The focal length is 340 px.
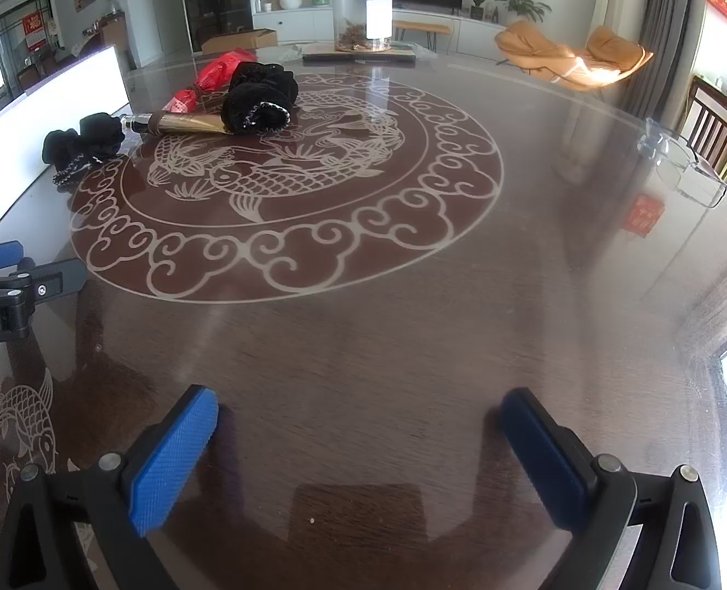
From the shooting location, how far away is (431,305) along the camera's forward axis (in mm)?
143

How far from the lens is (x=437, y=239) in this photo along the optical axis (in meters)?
0.17

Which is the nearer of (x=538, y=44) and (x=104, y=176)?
(x=104, y=176)

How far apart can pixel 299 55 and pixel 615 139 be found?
444 mm

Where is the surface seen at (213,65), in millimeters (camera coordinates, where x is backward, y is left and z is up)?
(-262, 153, 236)

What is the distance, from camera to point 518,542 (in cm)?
8.3

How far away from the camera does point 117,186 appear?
8.09 inches

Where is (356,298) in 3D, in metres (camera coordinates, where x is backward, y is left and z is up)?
(-0.144, 0.003, -0.001)

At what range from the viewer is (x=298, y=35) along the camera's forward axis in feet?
7.56

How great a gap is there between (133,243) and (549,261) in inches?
9.34

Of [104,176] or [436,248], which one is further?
[104,176]

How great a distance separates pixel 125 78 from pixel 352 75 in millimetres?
584

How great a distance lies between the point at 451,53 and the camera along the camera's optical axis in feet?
6.92

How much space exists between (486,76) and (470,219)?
33.7 cm

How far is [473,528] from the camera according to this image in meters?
0.09

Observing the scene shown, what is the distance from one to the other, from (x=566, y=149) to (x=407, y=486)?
30.1 cm

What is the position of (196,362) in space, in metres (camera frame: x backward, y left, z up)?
(-0.124, 0.068, -0.028)

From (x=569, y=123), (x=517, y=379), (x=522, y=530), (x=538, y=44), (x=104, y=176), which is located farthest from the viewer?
(x=538, y=44)

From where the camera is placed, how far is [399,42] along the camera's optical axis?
1.374ft

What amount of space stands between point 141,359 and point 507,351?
0.16 m

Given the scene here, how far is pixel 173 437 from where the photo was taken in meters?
0.08

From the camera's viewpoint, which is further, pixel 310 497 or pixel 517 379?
pixel 517 379

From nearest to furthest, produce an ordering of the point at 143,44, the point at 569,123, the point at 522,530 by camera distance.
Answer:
the point at 522,530 → the point at 569,123 → the point at 143,44
